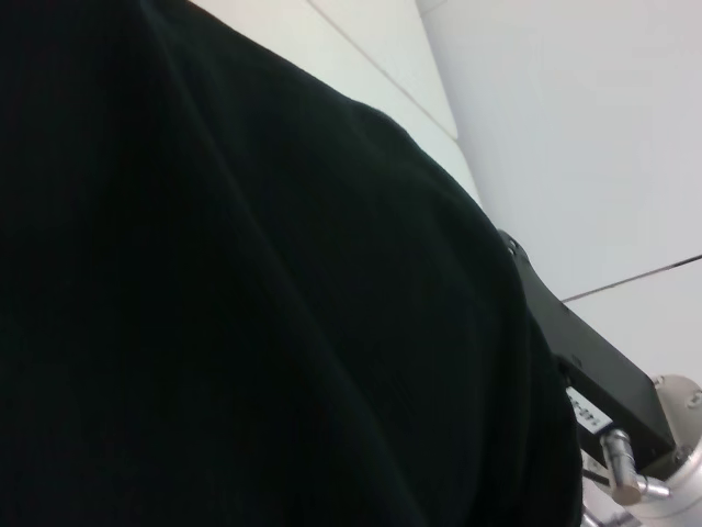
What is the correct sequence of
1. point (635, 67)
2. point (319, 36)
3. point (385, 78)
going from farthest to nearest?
point (635, 67) > point (385, 78) > point (319, 36)

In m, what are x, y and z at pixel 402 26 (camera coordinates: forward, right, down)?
(0.632, 0.055, -0.226)

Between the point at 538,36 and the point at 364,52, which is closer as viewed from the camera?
the point at 364,52

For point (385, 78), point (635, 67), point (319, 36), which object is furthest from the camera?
point (635, 67)

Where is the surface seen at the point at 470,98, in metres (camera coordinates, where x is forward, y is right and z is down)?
(0.726, 0.137, -0.183)

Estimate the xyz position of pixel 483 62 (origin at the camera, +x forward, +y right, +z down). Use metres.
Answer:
(0.721, 0.150, -0.220)

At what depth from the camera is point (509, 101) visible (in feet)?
2.316

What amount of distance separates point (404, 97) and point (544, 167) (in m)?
0.208

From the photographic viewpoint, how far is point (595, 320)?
658 millimetres

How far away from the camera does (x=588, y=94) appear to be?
2.197ft

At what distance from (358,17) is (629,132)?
1.011 ft

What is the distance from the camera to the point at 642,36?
64.8 centimetres

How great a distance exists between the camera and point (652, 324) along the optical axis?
2.082ft

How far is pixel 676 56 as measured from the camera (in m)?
0.634

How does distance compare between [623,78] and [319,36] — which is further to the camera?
[623,78]

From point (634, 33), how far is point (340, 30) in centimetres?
35.1

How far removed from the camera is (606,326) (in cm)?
65.2

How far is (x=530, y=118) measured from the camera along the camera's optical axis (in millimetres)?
695

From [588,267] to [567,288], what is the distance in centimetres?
2.8

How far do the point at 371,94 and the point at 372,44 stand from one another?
2.64 inches

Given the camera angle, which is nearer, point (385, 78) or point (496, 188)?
point (385, 78)

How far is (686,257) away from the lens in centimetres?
62.4

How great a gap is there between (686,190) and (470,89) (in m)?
0.240
